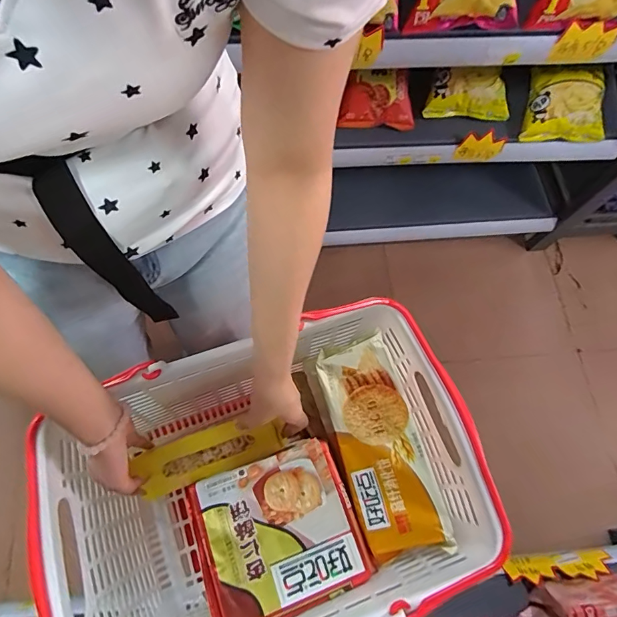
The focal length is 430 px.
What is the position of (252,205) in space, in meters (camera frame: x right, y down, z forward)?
(-0.048, -0.089, 0.364)

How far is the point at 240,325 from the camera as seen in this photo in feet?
2.117

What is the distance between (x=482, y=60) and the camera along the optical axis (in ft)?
2.280

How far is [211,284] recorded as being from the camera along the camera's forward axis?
20.69 inches

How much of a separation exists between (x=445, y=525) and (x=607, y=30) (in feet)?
2.451

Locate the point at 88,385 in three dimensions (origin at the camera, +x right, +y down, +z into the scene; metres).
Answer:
(-0.210, 0.073, 0.401)

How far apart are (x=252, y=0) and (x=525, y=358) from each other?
126.5 cm

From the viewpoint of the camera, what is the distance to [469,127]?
0.861m

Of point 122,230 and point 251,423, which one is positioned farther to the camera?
point 251,423

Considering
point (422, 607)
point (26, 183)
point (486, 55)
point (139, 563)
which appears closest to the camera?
point (26, 183)

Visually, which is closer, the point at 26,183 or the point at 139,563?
the point at 26,183

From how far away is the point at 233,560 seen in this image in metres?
0.458

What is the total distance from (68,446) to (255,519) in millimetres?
223

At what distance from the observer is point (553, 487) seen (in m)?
1.140

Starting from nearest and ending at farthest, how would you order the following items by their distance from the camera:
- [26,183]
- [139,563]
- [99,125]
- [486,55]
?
[99,125] < [26,183] < [139,563] < [486,55]

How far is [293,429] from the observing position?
505 millimetres

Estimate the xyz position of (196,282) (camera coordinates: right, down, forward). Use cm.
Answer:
(-13.6, -3.2, 51.3)

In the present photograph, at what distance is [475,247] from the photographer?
134.8 centimetres

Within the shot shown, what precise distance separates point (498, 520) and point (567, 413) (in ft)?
2.903

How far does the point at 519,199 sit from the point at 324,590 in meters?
1.036

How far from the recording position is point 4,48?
0.596 ft

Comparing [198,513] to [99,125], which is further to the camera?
[198,513]

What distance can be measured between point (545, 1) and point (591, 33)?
0.093 m
